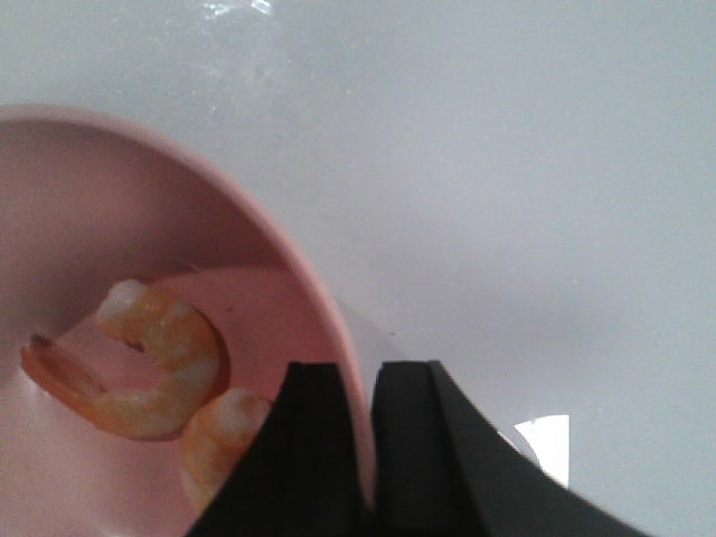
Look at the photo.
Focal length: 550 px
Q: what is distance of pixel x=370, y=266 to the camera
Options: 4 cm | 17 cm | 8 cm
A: 17 cm
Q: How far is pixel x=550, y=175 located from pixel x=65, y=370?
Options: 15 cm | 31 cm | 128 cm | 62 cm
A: 15 cm
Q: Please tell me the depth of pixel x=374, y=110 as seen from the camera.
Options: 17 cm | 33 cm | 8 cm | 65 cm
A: 17 cm
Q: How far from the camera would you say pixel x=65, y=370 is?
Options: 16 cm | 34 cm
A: 16 cm
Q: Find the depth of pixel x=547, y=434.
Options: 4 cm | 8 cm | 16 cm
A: 16 cm
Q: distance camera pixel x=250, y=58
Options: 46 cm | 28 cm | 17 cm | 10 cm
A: 17 cm
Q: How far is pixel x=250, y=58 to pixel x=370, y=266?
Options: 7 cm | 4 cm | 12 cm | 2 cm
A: 7 cm
